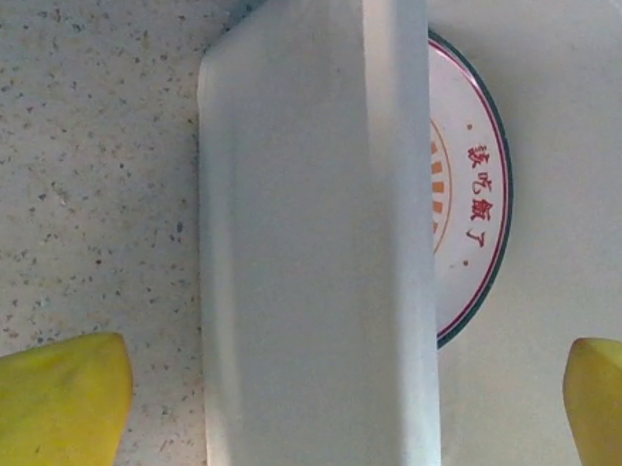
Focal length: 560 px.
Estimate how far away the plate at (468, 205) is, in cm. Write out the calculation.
Physical size ≈ 14.5 cm
Edges: (468, 63), (474, 314)
Apparent size = √((474 − 468)² + (314 − 63)²) = 251 px
Depth = focal length × physical size ÷ apparent size = 560 × 14.5 ÷ 251 = 32.4 cm
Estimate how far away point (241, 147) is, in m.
0.234
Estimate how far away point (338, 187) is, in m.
0.171
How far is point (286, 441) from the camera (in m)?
0.203
